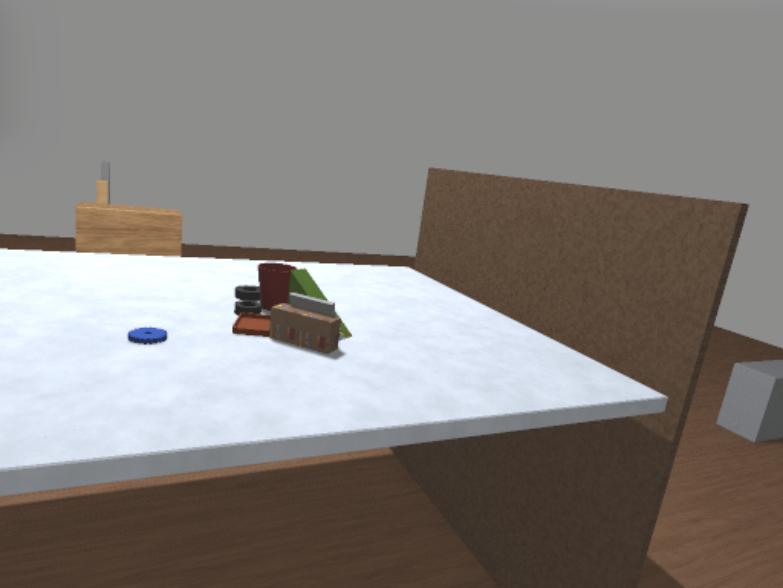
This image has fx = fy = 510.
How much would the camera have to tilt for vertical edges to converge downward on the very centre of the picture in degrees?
about 76°

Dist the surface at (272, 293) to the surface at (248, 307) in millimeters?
about 64 millimeters

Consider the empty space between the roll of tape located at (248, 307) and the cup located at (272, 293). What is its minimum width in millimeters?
about 17 millimeters

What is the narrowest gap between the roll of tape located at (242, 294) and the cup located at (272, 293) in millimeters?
about 24 millimeters

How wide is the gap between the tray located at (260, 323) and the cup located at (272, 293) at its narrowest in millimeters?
about 64 millimeters

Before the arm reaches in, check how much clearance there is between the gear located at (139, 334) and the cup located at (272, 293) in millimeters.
about 239 millimeters

